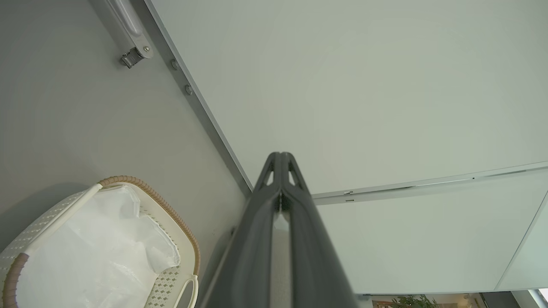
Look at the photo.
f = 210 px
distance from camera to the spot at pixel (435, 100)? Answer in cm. approx. 59.0 cm
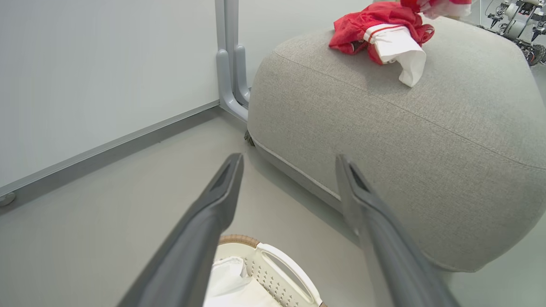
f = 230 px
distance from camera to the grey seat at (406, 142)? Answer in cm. approx. 33.3 cm
